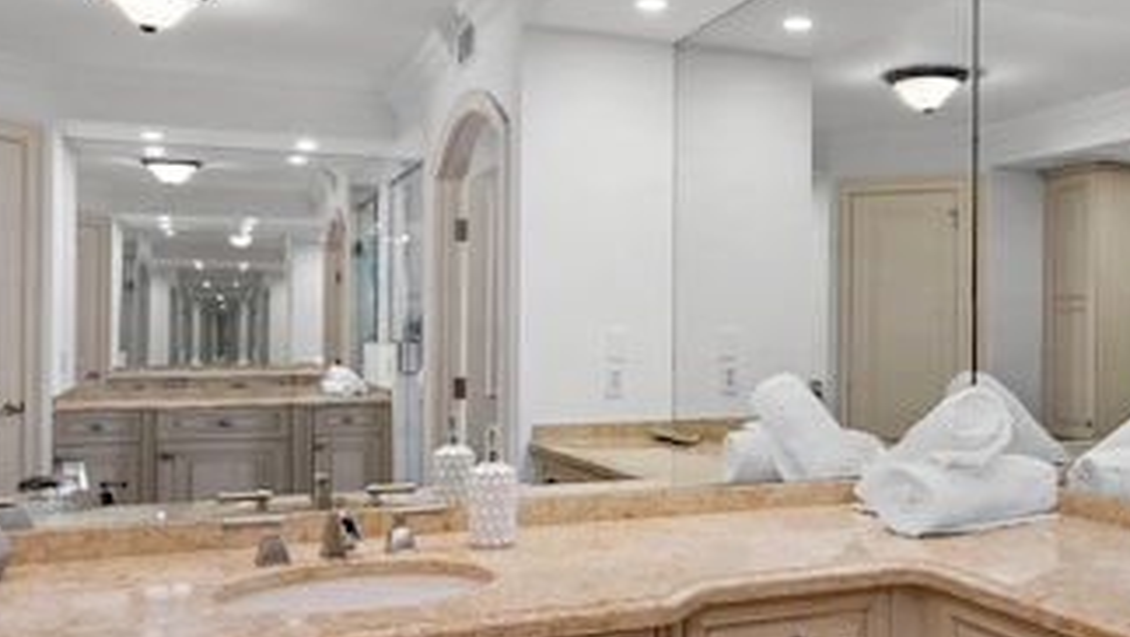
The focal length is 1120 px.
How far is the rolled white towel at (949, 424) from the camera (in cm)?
240.0
